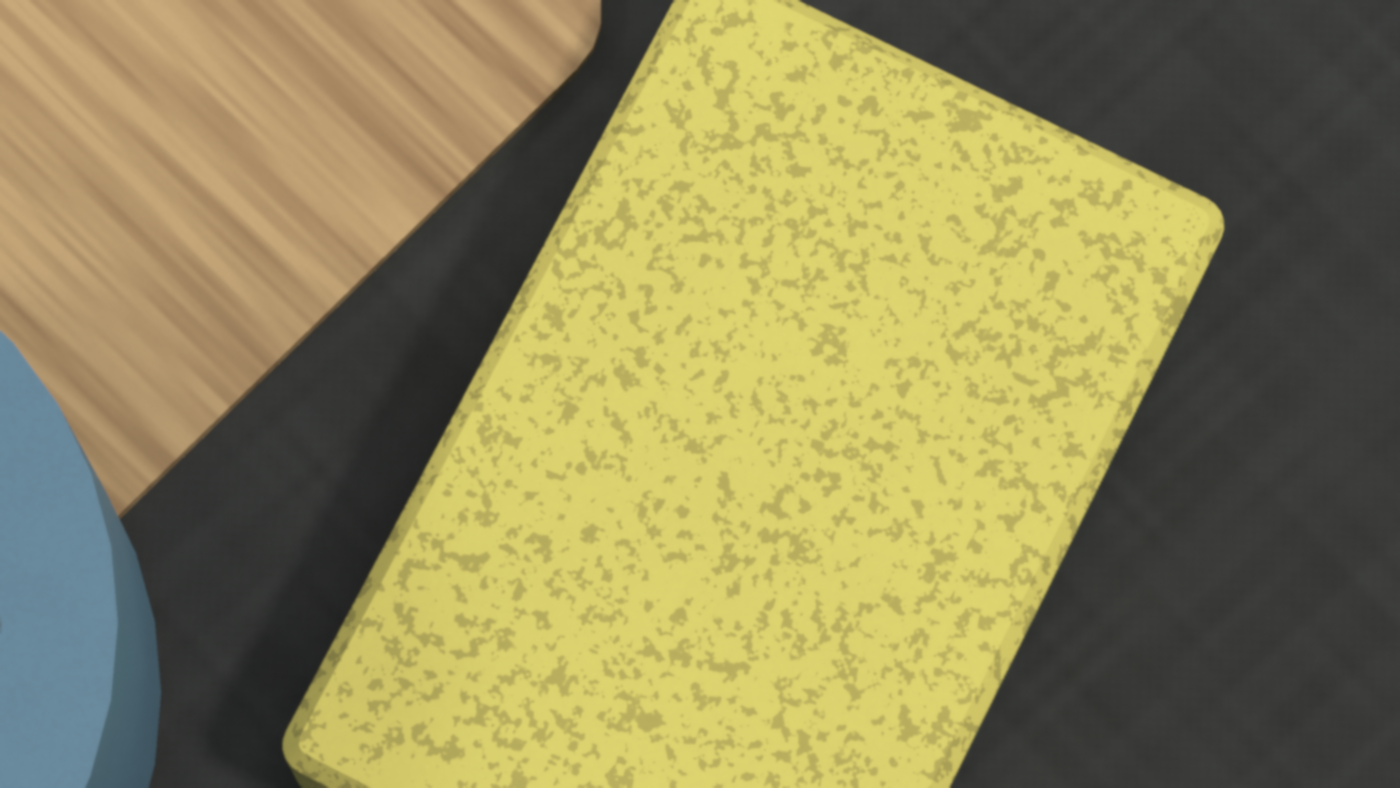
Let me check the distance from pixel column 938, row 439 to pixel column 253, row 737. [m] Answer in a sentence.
The actual distance between pixel column 938, row 439 and pixel column 253, row 737 is close to 0.093 meters.

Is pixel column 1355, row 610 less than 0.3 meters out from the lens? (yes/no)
no

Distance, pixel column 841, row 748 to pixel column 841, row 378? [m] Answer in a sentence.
The direct distance between pixel column 841, row 748 and pixel column 841, row 378 works out to 0.045 meters.

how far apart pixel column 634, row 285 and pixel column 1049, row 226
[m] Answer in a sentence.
Pixel column 634, row 285 and pixel column 1049, row 226 are 0.051 meters apart.

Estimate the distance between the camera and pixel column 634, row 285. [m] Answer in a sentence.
In camera coordinates, pixel column 634, row 285 has a depth of 0.554 meters.

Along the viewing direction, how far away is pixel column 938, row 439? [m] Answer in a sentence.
Pixel column 938, row 439 lies at roughly 0.550 meters from the camera.

